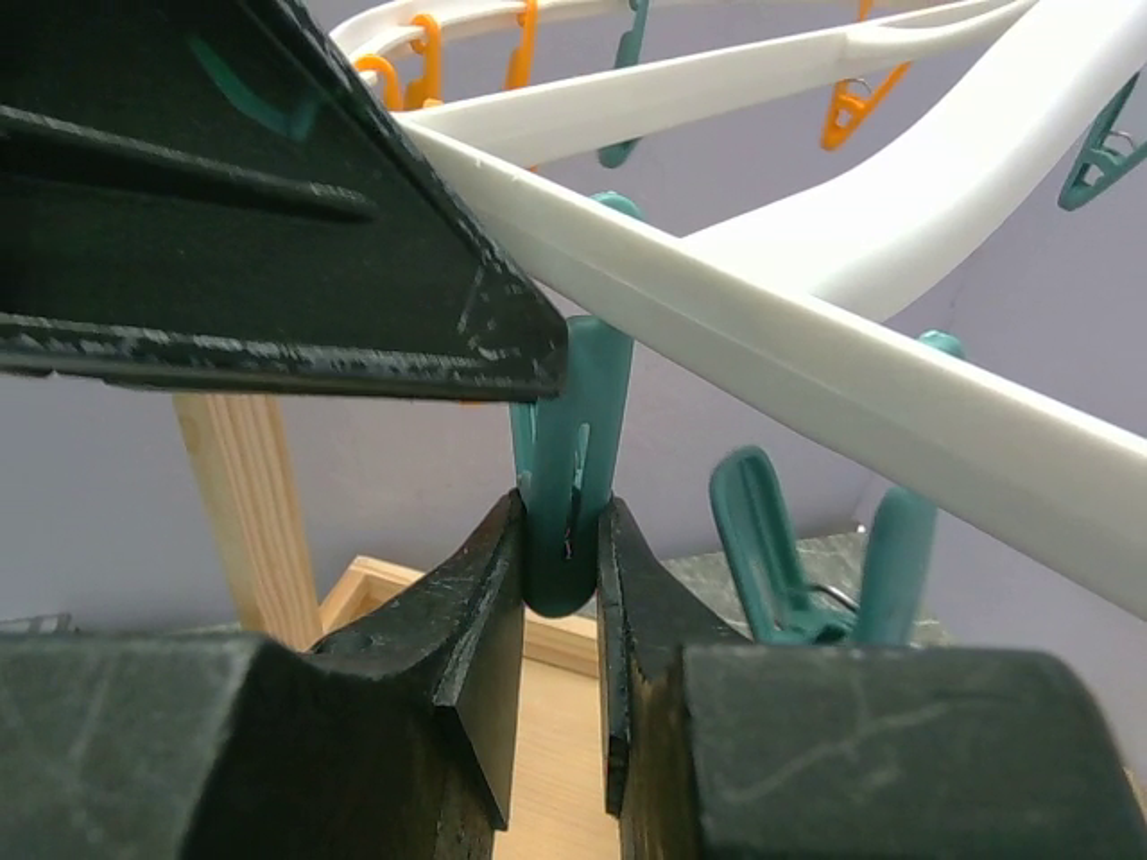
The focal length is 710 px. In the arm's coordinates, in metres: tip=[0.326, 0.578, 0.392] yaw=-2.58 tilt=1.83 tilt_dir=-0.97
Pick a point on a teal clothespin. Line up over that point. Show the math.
Teal clothespin: pixel (574, 430)
Where the gripper would land: (562, 514)
Gap right in the image ≈ 0.000 m
Gap up in the image ≈ -0.014 m (measured in the arm's xy plane; from this camera angle, the point appears above the landing spot)
Image right, in the arm's axes = (cos(yaw), sin(yaw)) = (cos(-2.58), sin(-2.58)) = (-0.846, -0.533)
Image up, in the arm's axes = (-sin(yaw), cos(yaw)) = (0.533, -0.846)
Move = gap right · image right + gap up · image up = 0.000 · (-0.846, -0.533) + (-0.014) · (0.533, -0.846) = (-0.007, 0.012) m
Target = tip + move = (0.326, 0.578) + (-0.007, 0.012) = (0.319, 0.590) m
Distance to move = √((-0.007)² + 0.012²) = 0.014 m
Lined up already (within 0.02 m)? 0.014 < 0.02, so yes
